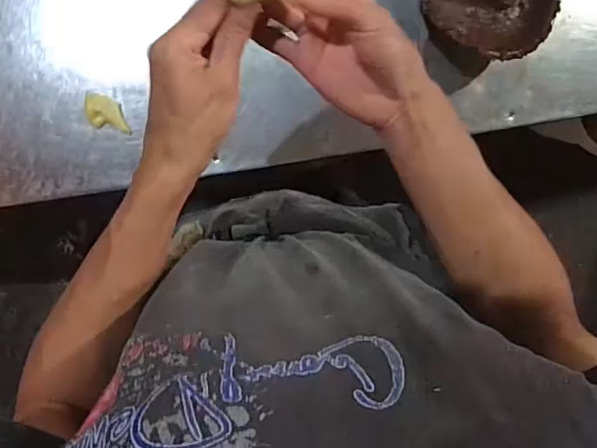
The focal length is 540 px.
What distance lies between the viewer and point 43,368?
361 millimetres

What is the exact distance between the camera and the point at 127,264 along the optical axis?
364 mm

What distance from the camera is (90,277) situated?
0.36 metres

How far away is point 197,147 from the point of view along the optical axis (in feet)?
1.14

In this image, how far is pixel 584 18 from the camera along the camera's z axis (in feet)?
2.21

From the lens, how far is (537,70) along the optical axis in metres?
0.68

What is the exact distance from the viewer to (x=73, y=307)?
366 mm

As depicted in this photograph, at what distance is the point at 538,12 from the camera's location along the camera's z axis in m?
0.59

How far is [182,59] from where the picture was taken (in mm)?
329
